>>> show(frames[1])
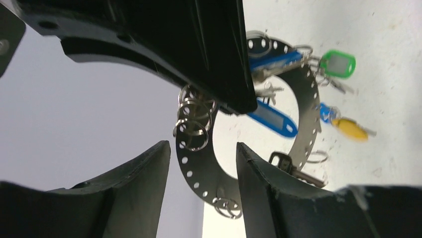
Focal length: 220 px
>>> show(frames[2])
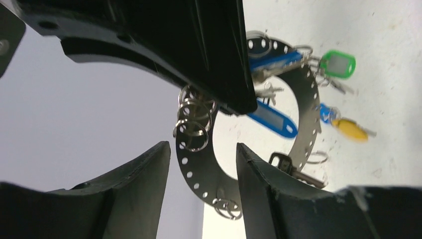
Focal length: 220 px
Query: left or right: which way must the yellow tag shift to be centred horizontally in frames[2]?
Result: left
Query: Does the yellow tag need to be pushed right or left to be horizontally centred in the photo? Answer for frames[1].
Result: left
